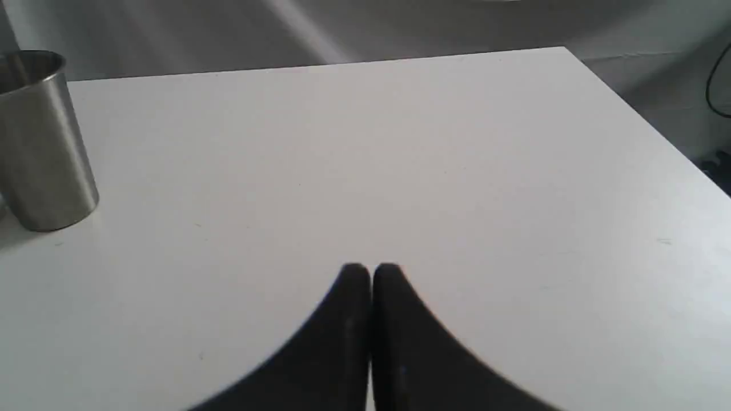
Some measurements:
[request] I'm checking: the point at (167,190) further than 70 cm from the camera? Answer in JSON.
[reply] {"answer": false}
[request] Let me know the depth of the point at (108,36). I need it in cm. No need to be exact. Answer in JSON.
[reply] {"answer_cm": 104}
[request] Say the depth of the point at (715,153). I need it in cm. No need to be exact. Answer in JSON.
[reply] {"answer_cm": 107}
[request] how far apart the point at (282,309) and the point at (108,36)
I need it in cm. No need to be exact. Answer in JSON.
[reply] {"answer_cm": 93}
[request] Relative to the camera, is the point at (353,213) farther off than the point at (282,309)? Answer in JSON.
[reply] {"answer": true}
